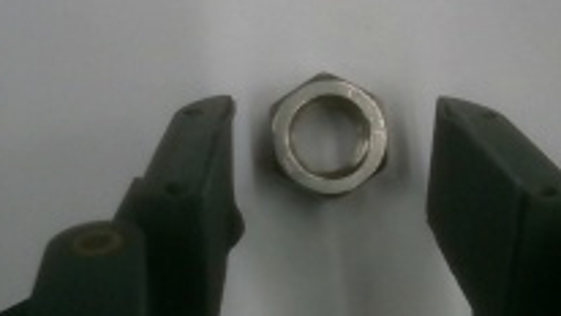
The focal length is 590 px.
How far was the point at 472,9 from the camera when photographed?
4.69 inches

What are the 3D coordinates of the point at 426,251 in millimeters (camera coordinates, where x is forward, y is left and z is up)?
(119, -29, -18)

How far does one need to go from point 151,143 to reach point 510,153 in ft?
0.228

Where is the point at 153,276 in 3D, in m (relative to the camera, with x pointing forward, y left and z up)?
(0.071, 0.015, -0.014)

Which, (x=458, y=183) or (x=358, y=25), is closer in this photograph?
(x=458, y=183)

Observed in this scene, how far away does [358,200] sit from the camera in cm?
11.9

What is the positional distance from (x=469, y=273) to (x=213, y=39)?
0.066 meters

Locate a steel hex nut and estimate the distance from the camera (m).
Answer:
[325,134], 0.118 m

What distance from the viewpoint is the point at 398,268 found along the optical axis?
0.390 ft

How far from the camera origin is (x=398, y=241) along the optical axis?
0.119 m

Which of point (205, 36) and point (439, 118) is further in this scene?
point (205, 36)

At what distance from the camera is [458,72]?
0.119 meters

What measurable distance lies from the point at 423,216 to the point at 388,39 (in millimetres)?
36

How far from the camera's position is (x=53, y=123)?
11.9cm

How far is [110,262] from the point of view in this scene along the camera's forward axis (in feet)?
0.208

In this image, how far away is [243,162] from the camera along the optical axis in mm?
119

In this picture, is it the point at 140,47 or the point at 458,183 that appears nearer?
the point at 458,183
